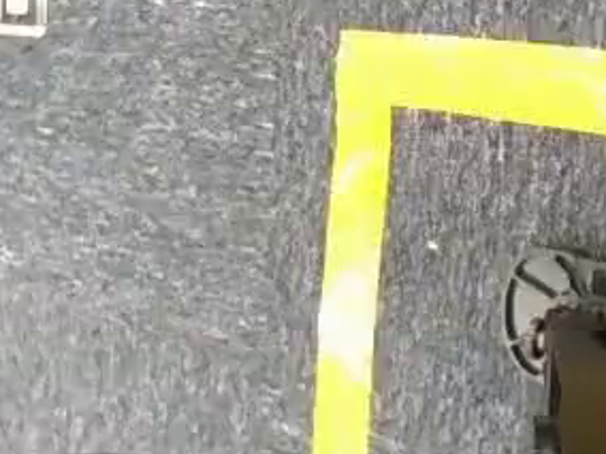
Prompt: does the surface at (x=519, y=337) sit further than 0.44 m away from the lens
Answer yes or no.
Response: yes

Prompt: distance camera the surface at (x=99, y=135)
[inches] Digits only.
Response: 39.7

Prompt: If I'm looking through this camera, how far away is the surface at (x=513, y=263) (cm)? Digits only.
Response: 70.3

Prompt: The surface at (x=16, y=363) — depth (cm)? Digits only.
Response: 115.2

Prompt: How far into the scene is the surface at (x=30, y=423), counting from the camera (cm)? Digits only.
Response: 114.3

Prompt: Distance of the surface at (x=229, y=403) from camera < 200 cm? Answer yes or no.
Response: yes

